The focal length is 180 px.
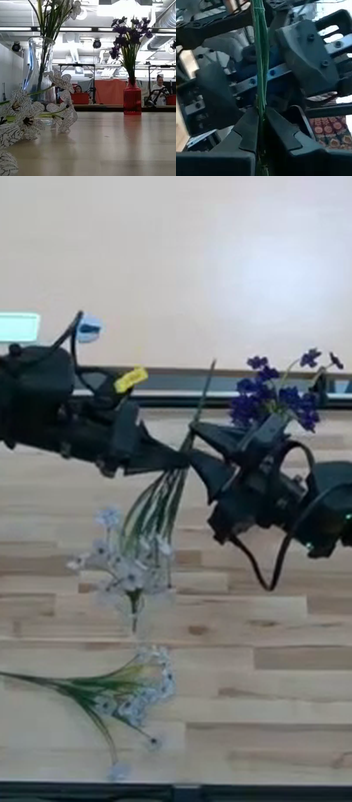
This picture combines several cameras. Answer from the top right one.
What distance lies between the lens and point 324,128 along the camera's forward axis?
2733 millimetres

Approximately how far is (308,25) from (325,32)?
0.02 metres

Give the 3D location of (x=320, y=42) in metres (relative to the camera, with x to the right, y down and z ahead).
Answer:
(0.048, -0.039, 0.161)

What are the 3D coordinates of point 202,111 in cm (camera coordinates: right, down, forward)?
(-6.3, 2.4, 17.7)

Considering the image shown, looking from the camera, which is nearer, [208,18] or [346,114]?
[208,18]

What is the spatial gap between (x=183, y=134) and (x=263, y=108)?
0.65m

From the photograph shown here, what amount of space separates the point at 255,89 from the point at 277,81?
23mm

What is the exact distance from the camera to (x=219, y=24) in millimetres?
515

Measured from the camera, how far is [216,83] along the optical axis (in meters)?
0.17

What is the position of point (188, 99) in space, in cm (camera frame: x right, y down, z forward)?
(-8.2, 1.3, 18.8)

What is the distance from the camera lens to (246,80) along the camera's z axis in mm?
175

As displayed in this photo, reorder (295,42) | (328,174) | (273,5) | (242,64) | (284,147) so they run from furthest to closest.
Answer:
1. (273,5)
2. (242,64)
3. (295,42)
4. (284,147)
5. (328,174)

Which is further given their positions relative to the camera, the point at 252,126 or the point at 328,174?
the point at 252,126

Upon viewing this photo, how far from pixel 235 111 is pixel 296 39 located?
0.277 feet

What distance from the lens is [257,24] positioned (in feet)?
0.33

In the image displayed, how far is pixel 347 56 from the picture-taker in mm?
170

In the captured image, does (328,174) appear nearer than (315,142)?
Yes

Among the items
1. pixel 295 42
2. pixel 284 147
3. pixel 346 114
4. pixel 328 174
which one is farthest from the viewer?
pixel 346 114

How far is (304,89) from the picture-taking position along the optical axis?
0.544 feet

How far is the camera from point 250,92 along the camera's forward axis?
0.18 m

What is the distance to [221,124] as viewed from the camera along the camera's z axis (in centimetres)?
17.1

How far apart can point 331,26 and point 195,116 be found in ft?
0.52
